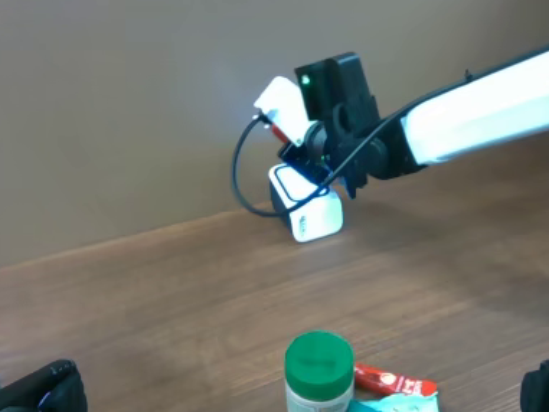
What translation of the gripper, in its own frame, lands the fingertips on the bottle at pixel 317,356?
6 millimeters to the right / 234 millimeters down / 264 millimeters forward
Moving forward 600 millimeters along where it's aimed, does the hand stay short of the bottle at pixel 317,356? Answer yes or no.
no
